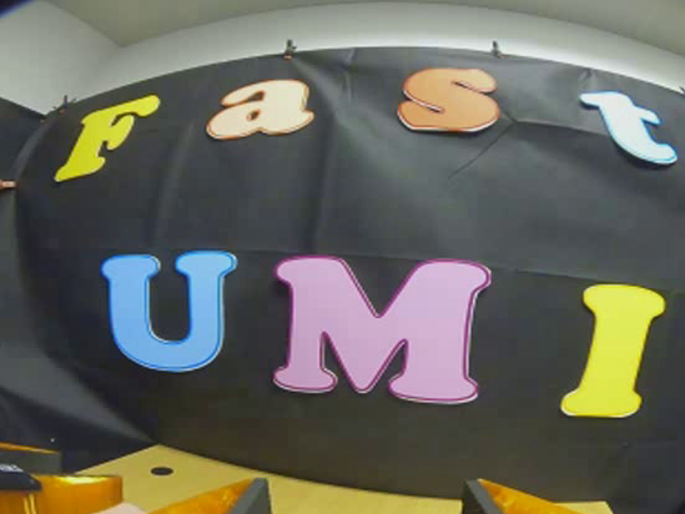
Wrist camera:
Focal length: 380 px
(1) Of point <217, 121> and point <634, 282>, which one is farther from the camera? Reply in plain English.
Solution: For point <634, 282> versus point <217, 121>, the deeper object is point <217, 121>.
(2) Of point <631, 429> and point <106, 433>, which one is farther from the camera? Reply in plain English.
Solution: For point <106, 433> versus point <631, 429>, the deeper object is point <106, 433>.
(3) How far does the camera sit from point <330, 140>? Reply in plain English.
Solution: In this image, the depth of point <330, 140> is roughly 67.8 cm.
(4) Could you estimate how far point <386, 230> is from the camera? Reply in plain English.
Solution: In camera coordinates, point <386, 230> has a depth of 63.3 cm.
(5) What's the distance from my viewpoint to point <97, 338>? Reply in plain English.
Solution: The range from the camera to point <97, 338> is 67.9 cm.
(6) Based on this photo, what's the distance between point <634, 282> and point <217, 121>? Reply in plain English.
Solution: In the real scene, point <634, 282> and point <217, 121> are separated by 89.9 cm, point to point.
